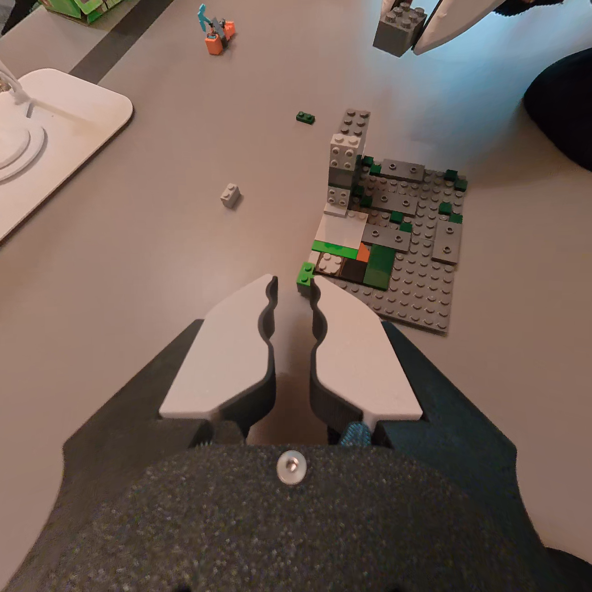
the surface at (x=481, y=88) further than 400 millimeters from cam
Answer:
No
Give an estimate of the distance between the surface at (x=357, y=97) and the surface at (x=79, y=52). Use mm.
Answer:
338 millimeters
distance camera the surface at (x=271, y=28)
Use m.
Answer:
0.286 meters
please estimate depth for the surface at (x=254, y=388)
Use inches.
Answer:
2.7 inches
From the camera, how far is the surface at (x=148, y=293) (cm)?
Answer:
18.3 centimeters
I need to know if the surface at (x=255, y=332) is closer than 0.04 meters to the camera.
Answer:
No
